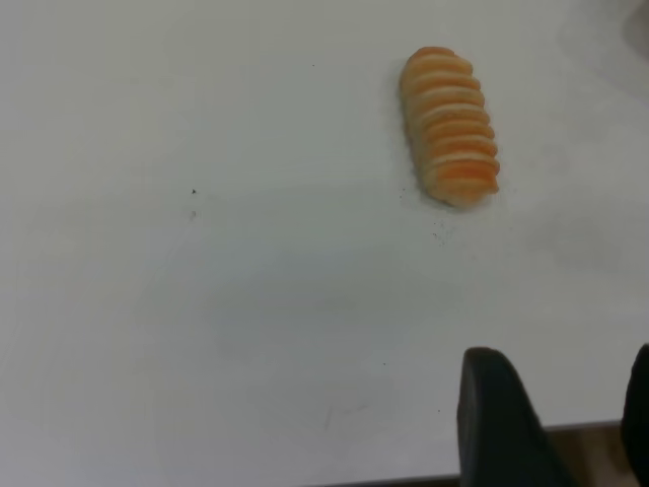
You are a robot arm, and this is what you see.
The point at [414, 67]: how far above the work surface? 32 millimetres
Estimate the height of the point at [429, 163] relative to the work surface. 30 millimetres
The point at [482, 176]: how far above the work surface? 35 millimetres
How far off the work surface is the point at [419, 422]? 0 millimetres
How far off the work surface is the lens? 427 millimetres
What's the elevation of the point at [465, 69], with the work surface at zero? 34 millimetres
